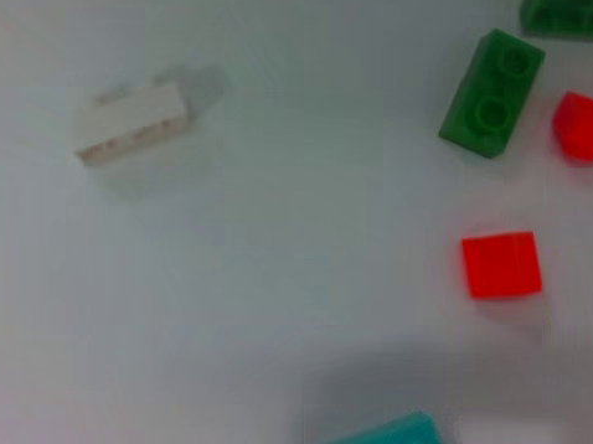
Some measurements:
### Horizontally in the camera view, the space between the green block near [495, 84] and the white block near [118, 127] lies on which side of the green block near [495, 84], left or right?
left

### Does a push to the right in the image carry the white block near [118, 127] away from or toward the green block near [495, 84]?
toward

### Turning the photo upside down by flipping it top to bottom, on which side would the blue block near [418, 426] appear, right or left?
right

